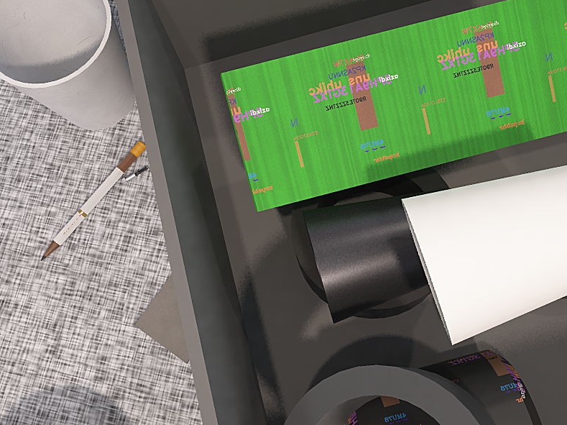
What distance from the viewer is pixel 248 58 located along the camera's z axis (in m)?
0.484

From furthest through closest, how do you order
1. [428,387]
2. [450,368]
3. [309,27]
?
[309,27], [450,368], [428,387]

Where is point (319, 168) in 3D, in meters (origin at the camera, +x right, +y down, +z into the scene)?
(0.019, -0.023, 0.328)

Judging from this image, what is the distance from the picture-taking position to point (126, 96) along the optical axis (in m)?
0.463

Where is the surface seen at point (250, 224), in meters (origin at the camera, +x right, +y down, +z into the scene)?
(-0.024, 0.008, 0.445)

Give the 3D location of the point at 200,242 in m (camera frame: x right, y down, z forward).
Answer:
(-0.044, 0.016, 0.328)

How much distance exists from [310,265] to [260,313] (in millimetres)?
65

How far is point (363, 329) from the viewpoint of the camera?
41.6 centimetres

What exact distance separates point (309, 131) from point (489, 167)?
177mm

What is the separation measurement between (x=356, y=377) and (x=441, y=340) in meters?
0.150

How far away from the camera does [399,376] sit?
10.68 inches

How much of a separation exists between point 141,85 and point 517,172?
27.7 cm

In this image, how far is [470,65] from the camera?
0.326 metres

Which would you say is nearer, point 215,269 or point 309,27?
point 215,269

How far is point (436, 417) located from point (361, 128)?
149 mm

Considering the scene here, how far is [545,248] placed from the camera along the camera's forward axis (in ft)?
0.823

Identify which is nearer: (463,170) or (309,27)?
(463,170)

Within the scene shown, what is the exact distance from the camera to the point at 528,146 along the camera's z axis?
0.443m

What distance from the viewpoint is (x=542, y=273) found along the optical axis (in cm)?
25.3

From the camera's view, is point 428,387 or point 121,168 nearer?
point 428,387

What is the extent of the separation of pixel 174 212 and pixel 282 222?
170mm

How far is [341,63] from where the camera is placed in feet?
1.056

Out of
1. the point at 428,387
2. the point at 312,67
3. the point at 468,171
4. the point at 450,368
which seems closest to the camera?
the point at 428,387
